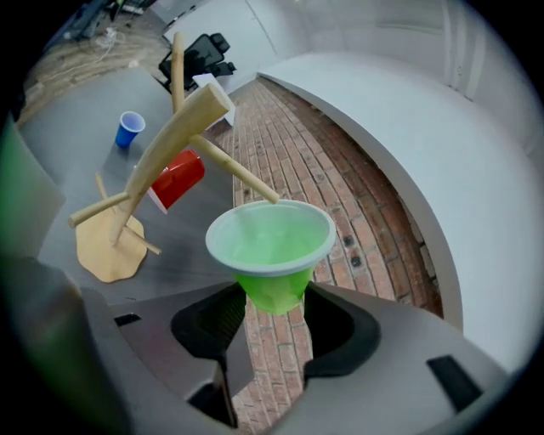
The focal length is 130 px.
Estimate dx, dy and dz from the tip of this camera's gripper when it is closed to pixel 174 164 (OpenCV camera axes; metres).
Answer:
(-0.116, -0.121, 0.021)

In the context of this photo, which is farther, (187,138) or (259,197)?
(259,197)

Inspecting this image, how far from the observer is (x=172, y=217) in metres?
0.32

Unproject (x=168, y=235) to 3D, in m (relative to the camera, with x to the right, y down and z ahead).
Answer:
(-0.295, 0.046, 0.297)

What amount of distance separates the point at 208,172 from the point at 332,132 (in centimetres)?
70.1

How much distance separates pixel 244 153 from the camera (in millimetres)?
850

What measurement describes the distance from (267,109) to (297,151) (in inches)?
33.37

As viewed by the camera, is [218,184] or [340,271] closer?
[340,271]

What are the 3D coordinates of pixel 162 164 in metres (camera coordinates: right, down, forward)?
(-0.081, -0.040, 0.072)

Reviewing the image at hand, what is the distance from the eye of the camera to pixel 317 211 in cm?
8.4

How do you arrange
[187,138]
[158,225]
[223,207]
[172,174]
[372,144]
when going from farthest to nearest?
[223,207], [372,144], [158,225], [172,174], [187,138]

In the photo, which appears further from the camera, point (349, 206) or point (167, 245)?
point (349, 206)

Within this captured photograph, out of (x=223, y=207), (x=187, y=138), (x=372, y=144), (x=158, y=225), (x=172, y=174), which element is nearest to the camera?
(x=187, y=138)

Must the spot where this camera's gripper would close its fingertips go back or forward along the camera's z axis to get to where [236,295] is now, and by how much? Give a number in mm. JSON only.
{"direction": "back", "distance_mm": 26}

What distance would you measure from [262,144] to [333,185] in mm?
586

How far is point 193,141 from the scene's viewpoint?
64 millimetres

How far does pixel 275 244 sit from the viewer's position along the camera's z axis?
0.10m

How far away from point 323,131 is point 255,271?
842 mm

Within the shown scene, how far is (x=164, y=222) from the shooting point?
29.7cm

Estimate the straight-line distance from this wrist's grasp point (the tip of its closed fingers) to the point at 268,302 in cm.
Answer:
2.8

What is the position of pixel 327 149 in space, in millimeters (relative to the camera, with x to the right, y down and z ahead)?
(265, -350, 575)

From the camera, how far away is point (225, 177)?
0.70 m

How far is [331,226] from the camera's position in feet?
0.22

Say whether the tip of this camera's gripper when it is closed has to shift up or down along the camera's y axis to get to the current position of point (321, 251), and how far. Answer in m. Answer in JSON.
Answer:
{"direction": "up", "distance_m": 0.038}

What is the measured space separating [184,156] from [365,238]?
513 millimetres

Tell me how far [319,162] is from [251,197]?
14.91 inches

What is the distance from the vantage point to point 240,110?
134.7 cm
